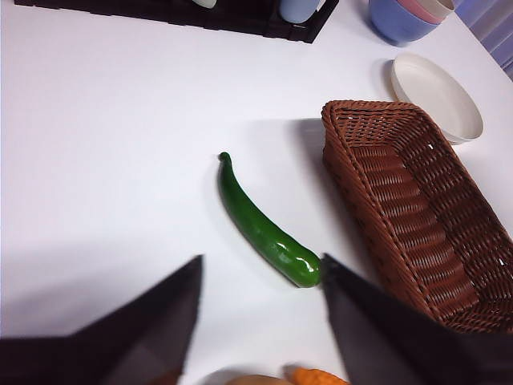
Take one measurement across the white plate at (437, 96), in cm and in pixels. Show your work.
Physical span ≈ 19.9 cm
Edges: (392, 62), (481, 133)
Span in pixels = √((481 - 392)² + (133 - 62)²) = 114 px
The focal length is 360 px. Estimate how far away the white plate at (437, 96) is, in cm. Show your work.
Depth = focal length × physical span / span in pixels = 360 × 19.9 / 114 = 62.8 cm
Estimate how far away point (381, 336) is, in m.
0.082
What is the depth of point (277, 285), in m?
0.345
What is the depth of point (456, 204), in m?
0.441
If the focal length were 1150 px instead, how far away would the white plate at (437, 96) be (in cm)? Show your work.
Depth = focal length × physical span / span in pixels = 1150 × 19.9 / 114 = 200.7 cm
